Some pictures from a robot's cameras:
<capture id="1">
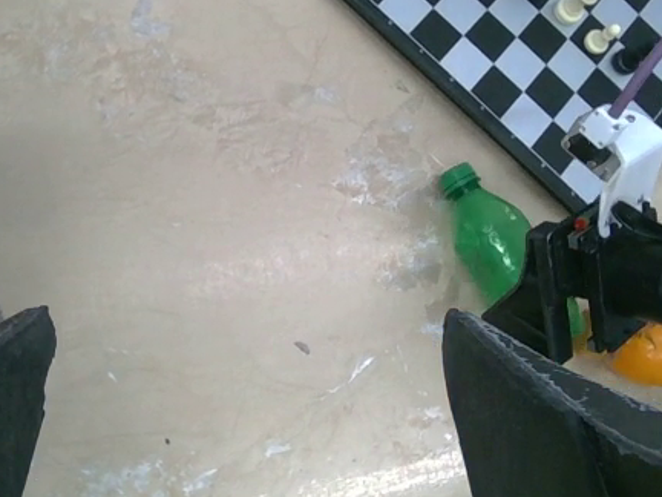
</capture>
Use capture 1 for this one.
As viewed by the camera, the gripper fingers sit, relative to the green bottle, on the left.
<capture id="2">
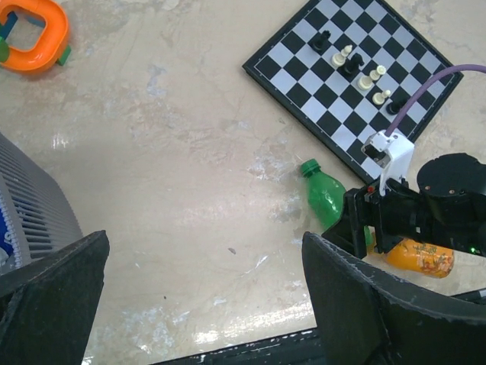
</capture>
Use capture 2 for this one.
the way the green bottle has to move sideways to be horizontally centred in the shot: left.
